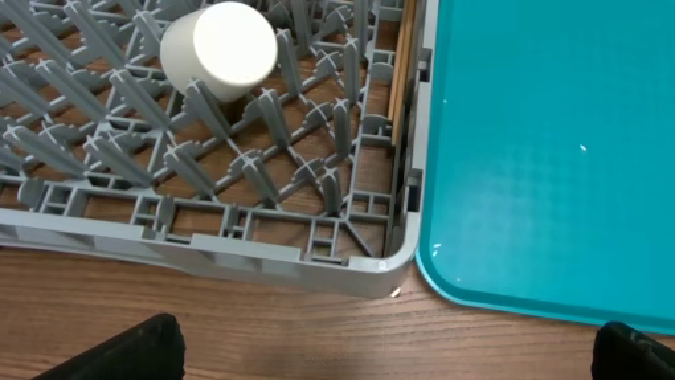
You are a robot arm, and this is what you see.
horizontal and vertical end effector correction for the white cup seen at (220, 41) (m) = 0.113 left, 0.034 up
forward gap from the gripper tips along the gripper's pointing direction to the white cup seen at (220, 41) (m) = 0.227
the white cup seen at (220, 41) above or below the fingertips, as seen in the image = above
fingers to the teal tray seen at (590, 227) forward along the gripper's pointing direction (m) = 0.256
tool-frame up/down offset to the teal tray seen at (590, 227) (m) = 0.127 down
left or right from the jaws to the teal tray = right
